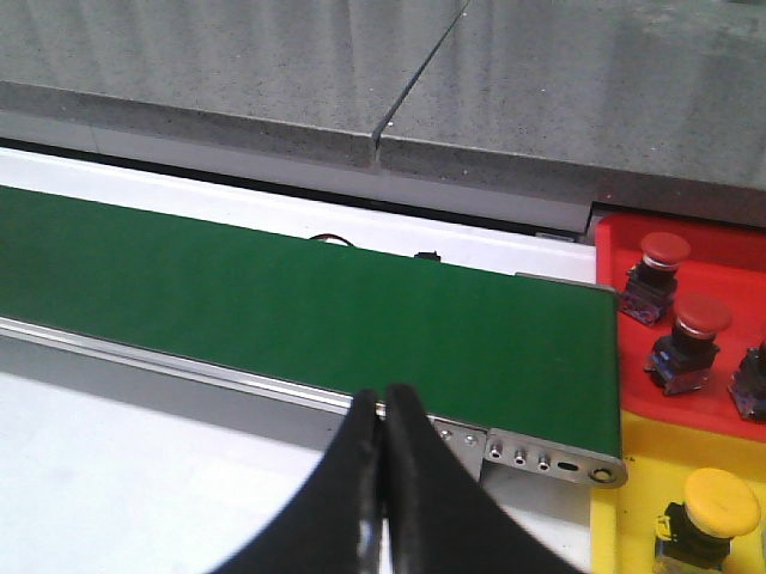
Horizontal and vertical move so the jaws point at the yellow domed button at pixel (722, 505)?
17.6 cm to the right; 15.2 cm down
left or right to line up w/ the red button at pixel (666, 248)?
right
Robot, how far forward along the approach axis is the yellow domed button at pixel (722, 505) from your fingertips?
15.3 cm
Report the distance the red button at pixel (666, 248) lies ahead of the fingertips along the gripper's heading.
35.9 cm
